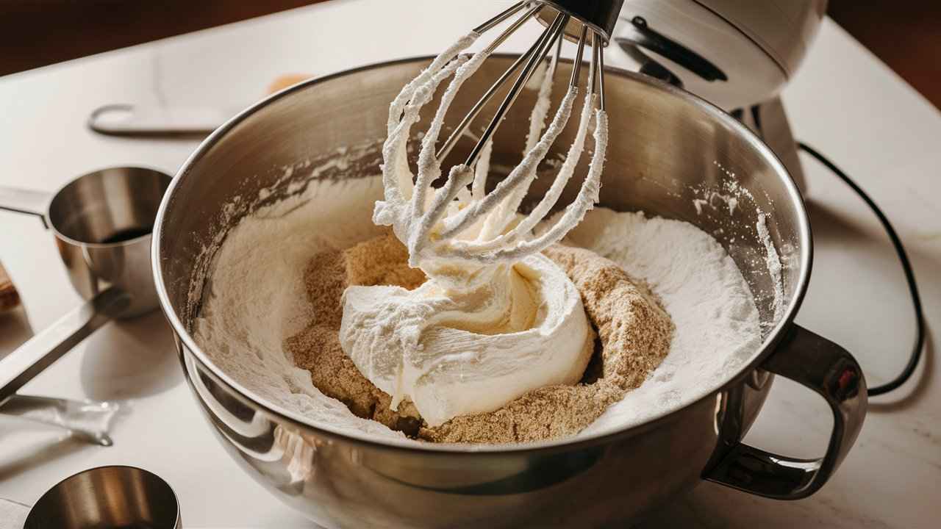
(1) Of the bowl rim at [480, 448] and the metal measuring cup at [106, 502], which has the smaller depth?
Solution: the bowl rim
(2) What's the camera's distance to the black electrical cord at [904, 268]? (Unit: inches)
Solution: about 25.2 in
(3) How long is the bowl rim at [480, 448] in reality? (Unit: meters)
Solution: about 0.214 m
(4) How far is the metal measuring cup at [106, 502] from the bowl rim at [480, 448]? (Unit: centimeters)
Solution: about 16.5 cm
